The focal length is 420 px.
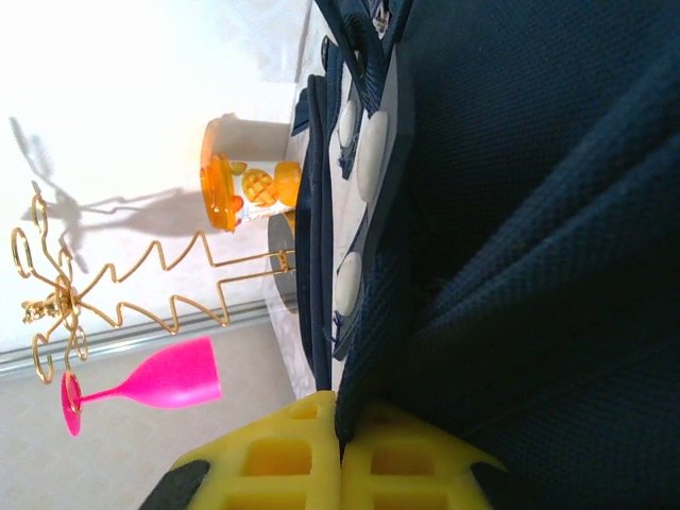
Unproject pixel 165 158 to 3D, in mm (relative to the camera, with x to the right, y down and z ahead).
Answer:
(-213, -122, 508)

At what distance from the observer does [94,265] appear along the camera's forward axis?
2.016 feet

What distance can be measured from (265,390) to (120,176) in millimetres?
495

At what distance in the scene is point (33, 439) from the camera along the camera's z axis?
26.86 inches

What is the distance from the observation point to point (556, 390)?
0.069 meters

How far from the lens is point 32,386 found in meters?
0.726

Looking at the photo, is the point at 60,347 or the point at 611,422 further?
the point at 60,347

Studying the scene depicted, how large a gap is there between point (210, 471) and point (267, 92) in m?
0.487

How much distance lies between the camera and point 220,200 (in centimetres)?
49.9

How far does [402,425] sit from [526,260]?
37 mm

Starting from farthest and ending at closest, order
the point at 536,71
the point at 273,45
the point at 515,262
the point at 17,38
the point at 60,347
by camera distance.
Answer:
the point at 60,347, the point at 273,45, the point at 17,38, the point at 536,71, the point at 515,262

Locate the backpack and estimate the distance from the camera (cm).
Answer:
(531, 213), 6.1 cm

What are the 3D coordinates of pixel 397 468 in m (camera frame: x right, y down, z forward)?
(0.010, 0.036, 0.071)

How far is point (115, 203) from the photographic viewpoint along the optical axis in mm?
535

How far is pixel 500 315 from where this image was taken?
0.216ft

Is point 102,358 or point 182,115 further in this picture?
point 102,358

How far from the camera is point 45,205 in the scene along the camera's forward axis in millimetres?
487

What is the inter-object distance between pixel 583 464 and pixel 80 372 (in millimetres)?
874
